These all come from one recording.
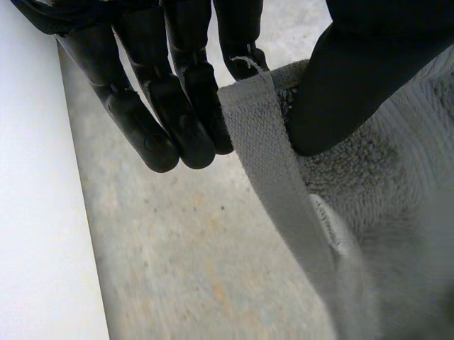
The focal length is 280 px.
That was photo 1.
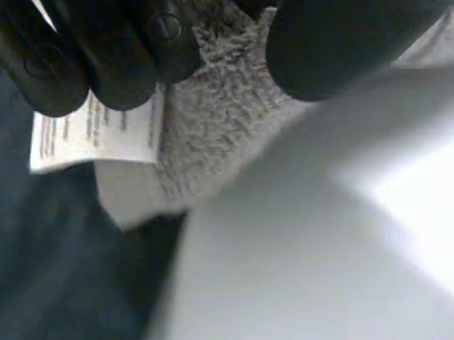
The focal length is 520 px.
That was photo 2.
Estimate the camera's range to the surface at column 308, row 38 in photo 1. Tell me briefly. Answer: Depth: 0.802 meters.
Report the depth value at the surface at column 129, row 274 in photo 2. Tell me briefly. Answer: About 0.198 meters.
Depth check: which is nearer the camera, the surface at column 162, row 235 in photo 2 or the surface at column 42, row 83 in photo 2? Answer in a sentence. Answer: The surface at column 42, row 83 in photo 2 is closest.
